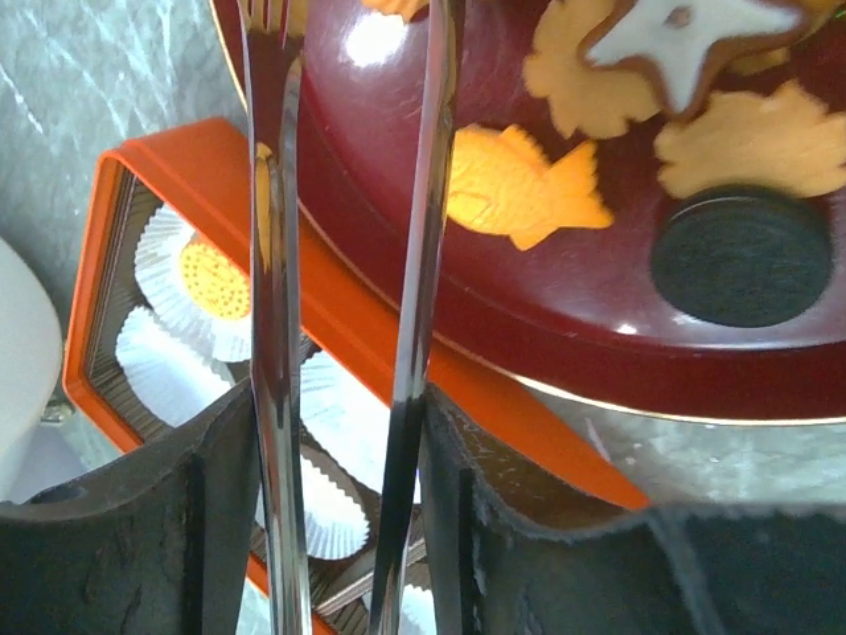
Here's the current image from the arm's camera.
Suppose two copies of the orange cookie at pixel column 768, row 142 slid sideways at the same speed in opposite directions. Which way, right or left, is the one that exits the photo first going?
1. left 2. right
2

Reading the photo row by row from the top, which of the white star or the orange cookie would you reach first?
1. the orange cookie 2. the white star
2

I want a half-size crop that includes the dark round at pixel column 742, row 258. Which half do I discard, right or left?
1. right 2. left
2

